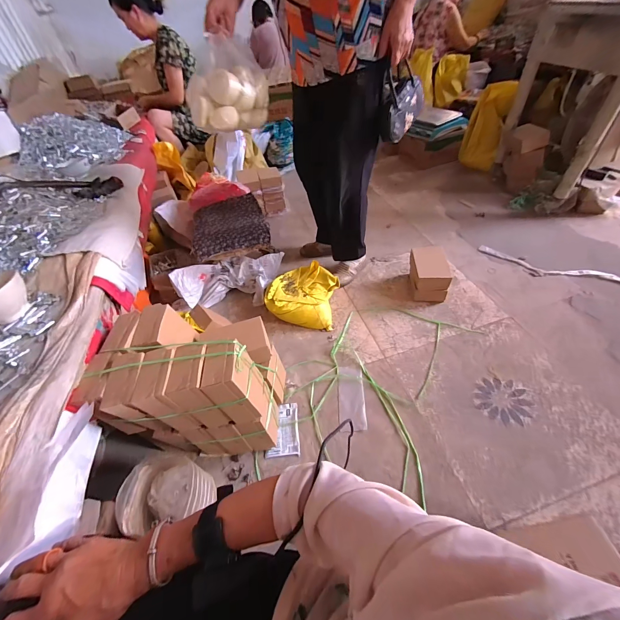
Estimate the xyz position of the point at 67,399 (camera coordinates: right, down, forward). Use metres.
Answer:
(-0.469, 0.173, 0.564)

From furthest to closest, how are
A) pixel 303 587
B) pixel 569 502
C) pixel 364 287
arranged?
pixel 364 287 → pixel 569 502 → pixel 303 587

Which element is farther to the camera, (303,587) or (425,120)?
(425,120)

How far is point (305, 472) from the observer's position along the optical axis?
0.350 metres

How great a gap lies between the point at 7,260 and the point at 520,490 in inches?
59.21

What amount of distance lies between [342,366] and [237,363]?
45.9cm

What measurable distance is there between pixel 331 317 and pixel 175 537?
86.3 cm

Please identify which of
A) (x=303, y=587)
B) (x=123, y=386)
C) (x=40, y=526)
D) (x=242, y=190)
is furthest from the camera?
(x=242, y=190)

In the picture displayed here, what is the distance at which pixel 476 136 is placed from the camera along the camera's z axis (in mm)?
1856

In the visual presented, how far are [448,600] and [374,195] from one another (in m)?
1.981

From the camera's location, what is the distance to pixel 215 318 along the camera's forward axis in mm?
1000

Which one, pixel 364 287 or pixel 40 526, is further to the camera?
pixel 364 287

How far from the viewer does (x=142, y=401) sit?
584mm

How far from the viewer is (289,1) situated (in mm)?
760

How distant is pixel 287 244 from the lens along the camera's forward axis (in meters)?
1.623

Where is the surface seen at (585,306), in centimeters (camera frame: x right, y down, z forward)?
(105.1, -1.3, 111.2)

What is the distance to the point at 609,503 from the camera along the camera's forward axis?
713mm

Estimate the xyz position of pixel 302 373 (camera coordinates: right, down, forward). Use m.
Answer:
(-0.027, 0.218, 1.003)

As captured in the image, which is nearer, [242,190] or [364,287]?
[364,287]

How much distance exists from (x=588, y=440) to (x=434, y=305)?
58.9cm

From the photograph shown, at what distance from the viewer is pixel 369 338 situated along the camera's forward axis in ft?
3.543

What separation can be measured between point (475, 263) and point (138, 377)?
1.343m

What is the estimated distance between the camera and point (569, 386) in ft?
2.939
